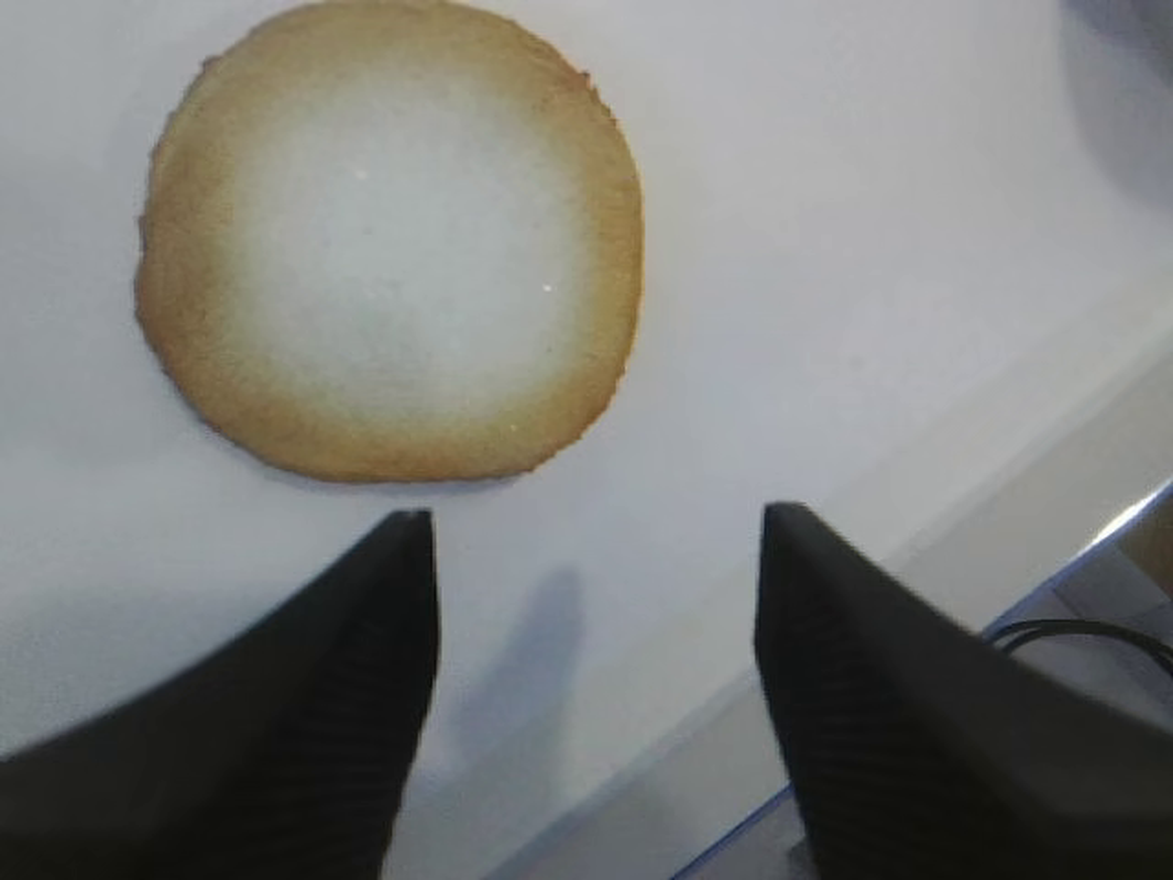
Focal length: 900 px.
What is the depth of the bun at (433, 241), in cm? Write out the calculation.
Actual size ~ 9.4 cm
Opposite edges: (142, 241), (644, 241)
Size in pixels = 644 - 142 = 502 px
Distance from the camera = focal length * actual size / size in pixels = 900 * 9.4 / 502 = 16.9 cm
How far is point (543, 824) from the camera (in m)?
0.22
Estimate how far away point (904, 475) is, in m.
0.22
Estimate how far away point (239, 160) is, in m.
0.17
